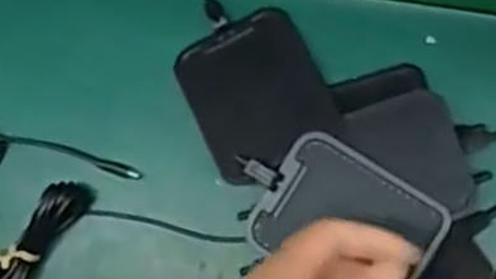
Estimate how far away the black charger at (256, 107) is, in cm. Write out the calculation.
Edge pixels: (208, 35), (278, 167)
Physical size ≈ 9.2 cm
Size in the image = sqrt((278 - 208)^2 + (167 - 35)^2) = 149 px
Focal length ≈ 870 px
Distance from the camera = focal length * physical size / size in the image = 870 * 9.2 / 149 = 53.7 cm
